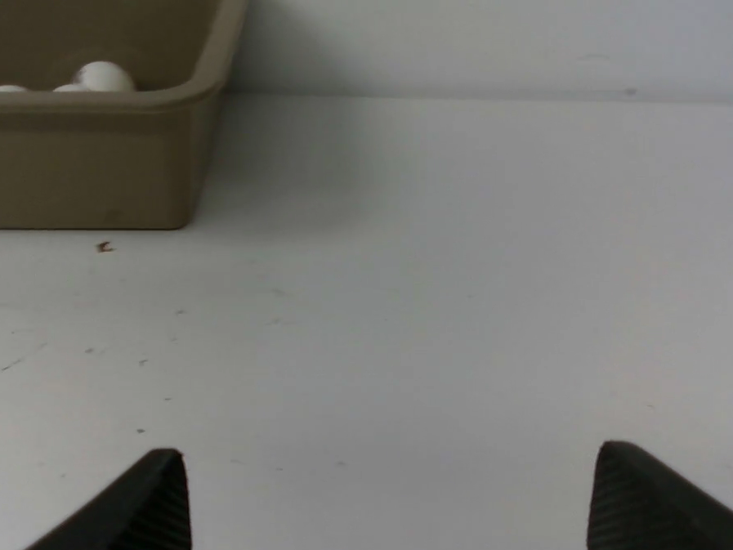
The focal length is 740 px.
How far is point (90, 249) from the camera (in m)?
0.403
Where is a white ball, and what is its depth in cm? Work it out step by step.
Location: (103, 76)
Edges: (75, 76), (130, 76)
Size in the image = 130 − 75 = 55 px
Actual size ≈ 3.5 cm
Depth = focal length × actual size / size in the image = 740 × 3.5 / 55 = 47.1 cm
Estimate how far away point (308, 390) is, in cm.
32.6
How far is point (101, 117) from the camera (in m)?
0.349
